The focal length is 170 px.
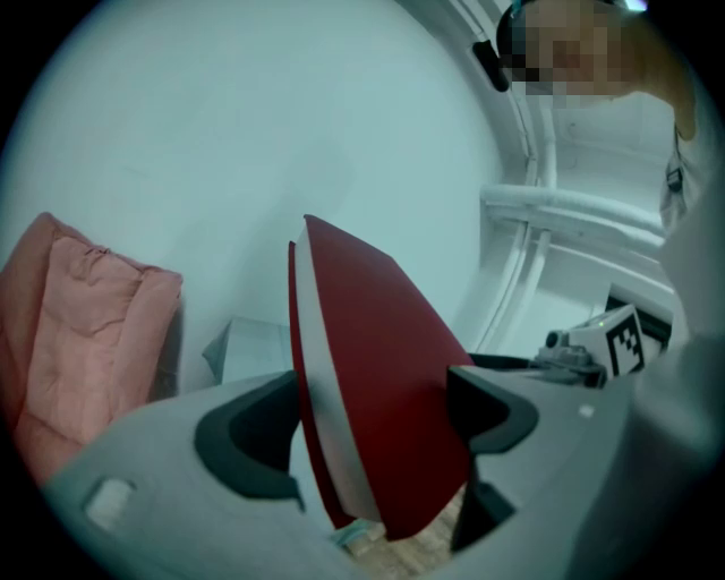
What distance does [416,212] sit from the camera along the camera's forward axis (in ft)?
2.657

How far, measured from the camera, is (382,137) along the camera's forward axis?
0.576 metres

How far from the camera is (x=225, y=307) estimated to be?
1.562ft

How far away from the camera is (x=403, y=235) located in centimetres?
81.1

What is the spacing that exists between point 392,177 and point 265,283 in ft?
2.188

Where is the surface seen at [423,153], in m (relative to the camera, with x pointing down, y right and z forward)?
(-0.683, 0.281, 0.714)

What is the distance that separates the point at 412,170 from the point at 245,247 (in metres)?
0.782

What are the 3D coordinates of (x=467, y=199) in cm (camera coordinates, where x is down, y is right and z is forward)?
(-63.2, 71.2, 104.6)

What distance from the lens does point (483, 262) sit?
1.492 meters

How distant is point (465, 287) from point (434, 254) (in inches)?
25.37

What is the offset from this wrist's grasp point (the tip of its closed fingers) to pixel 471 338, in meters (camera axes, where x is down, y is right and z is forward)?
(0.402, 0.944, 1.285)

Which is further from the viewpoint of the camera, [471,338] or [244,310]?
[471,338]

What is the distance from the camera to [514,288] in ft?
3.679

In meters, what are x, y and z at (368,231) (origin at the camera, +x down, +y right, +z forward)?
(-0.237, 0.006, 0.693)

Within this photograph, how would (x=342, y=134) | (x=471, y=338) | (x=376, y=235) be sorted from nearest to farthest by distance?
1. (x=342, y=134)
2. (x=376, y=235)
3. (x=471, y=338)

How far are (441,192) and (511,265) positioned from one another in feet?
2.807

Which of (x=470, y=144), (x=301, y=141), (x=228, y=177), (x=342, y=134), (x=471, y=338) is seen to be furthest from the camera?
(x=471, y=338)

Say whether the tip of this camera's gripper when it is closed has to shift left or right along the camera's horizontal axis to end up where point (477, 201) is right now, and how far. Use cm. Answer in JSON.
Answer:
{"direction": "right", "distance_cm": 86.0}

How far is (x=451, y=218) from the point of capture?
99.8 centimetres

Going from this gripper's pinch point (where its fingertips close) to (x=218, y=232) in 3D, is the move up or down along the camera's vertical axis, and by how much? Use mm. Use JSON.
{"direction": "up", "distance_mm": 217}

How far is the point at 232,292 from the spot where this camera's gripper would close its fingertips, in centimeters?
57.7

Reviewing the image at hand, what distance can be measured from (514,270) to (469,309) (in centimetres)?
54.8

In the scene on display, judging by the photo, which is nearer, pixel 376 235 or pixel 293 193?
pixel 293 193

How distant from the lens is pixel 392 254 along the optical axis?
809mm

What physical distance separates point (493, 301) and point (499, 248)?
2.120 feet

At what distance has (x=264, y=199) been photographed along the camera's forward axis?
0.445 meters

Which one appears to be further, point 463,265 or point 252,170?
point 463,265
